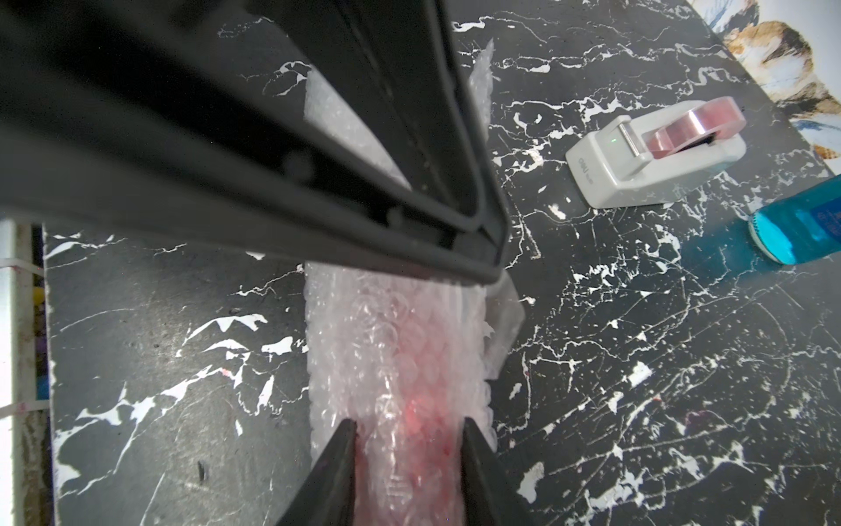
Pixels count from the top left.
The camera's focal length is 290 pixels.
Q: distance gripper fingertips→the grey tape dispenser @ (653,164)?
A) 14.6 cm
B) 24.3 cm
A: B)
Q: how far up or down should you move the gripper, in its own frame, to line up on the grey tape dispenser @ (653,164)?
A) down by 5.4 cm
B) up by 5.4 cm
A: B)
